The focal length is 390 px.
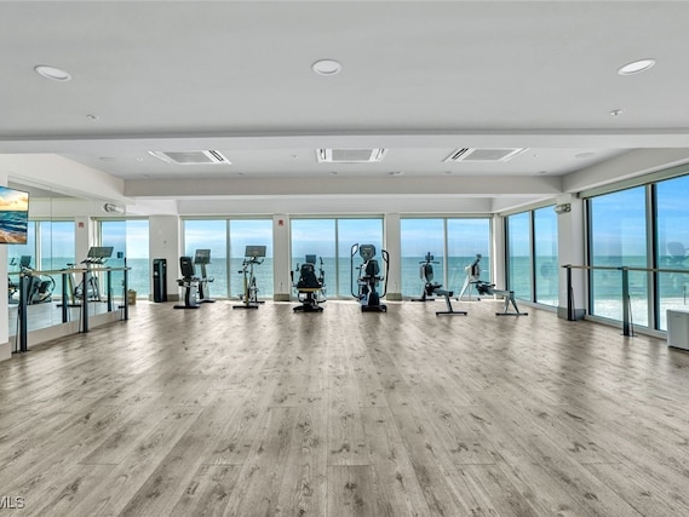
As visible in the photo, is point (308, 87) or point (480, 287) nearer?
point (308, 87)

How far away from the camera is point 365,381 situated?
12.1 feet

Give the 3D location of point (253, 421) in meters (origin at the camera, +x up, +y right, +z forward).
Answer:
(-1.18, -0.66, 2.75)

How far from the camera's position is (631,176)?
6.09 metres

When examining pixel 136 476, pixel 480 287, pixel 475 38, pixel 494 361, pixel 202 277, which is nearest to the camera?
pixel 136 476

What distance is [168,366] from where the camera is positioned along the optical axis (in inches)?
164

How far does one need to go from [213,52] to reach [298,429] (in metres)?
2.59

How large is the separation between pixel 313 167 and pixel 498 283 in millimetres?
6661

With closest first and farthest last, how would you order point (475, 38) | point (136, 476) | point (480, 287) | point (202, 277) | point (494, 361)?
point (136, 476) → point (475, 38) → point (494, 361) → point (480, 287) → point (202, 277)

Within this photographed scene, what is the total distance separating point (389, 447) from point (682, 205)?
576 cm

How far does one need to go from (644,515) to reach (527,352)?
3.18 metres

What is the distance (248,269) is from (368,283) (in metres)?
3.72

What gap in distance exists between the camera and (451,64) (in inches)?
109

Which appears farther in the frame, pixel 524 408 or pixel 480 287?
pixel 480 287

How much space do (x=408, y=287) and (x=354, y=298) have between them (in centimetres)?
168

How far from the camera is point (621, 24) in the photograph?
7.65 ft

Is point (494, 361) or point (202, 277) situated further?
point (202, 277)

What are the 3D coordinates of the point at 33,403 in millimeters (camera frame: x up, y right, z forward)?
(-1193, -2558, 3053)

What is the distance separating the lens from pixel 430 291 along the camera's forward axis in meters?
9.08

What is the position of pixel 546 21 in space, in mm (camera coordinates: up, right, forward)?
(1374, 1166, 2282)

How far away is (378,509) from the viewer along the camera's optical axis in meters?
1.81

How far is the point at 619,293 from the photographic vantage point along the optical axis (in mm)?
6899

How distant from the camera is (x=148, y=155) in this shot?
5.71 m
